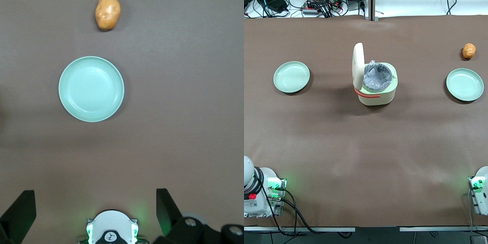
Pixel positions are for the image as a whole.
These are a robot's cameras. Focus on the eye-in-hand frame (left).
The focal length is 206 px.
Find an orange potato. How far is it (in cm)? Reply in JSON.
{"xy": [107, 10], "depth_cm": 53.8}
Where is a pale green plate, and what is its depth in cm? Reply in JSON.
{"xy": [91, 88], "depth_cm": 63.4}
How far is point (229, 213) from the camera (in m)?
0.733
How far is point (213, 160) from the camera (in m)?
0.687
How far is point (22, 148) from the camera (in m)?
0.692
